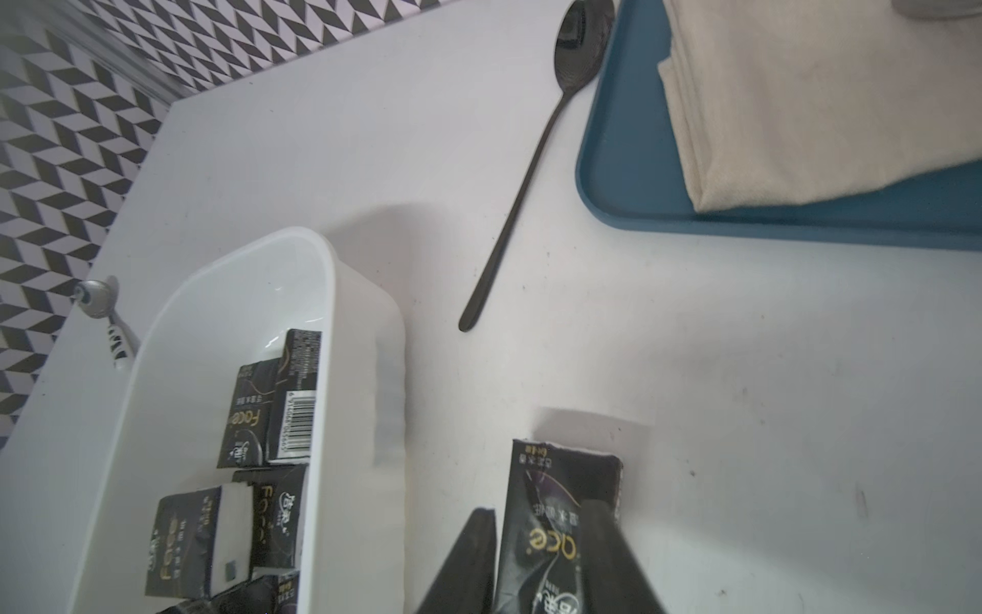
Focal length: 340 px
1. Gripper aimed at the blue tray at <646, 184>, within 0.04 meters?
Nope.
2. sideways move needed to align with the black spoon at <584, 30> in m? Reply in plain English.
For the fingers to line up with the black spoon at <584, 30>, the hand should shift 0.042 meters right.
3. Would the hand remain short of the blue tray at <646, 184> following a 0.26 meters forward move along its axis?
Nope.
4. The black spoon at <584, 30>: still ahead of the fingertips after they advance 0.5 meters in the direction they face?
Nope.
